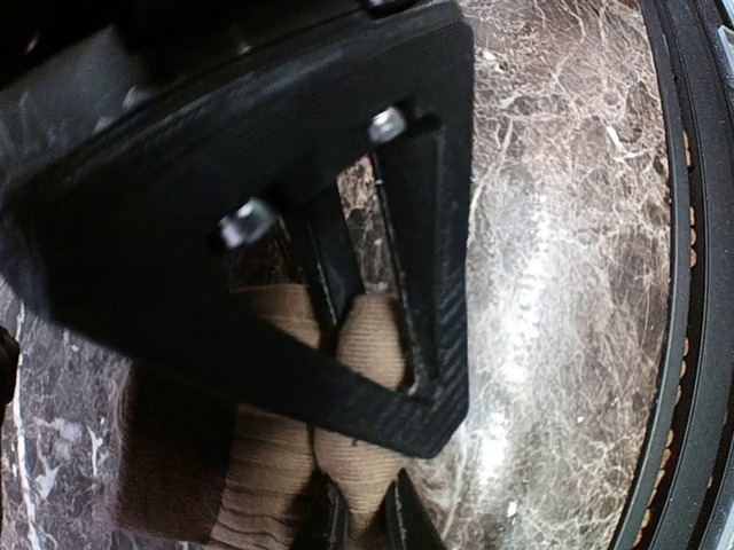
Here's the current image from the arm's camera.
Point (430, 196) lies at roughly sixty-two millimetres from the camera.
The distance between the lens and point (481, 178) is one hundred nineteen millimetres.
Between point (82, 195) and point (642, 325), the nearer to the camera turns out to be point (82, 195).
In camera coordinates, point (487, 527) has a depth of ninety-six millimetres.
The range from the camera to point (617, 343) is one hundred five millimetres.
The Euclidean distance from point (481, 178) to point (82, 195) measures one hundred twelve millimetres.
